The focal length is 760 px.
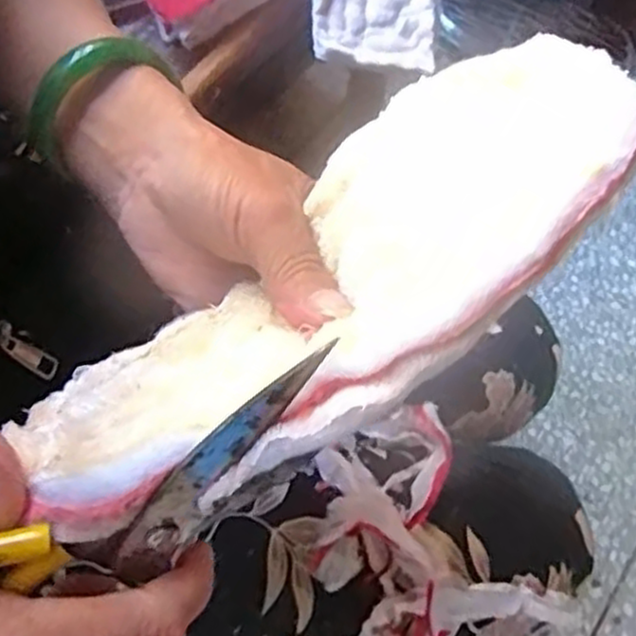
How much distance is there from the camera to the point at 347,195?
0.893ft

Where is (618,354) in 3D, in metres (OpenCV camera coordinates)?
(0.361, 0.044, 0.919)

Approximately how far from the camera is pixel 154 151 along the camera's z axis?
0.293 meters

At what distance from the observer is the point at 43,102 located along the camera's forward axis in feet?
1.050

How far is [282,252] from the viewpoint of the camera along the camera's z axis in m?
0.267

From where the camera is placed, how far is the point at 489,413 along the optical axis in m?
0.441

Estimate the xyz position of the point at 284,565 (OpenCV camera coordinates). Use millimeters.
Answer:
(-18, 132, 405)

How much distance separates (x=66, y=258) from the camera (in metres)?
0.402

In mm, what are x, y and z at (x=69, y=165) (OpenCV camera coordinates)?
(-104, -64, 317)

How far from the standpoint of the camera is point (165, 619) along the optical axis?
0.241m

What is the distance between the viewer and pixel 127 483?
0.227 m

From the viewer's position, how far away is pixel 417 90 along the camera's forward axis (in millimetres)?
271
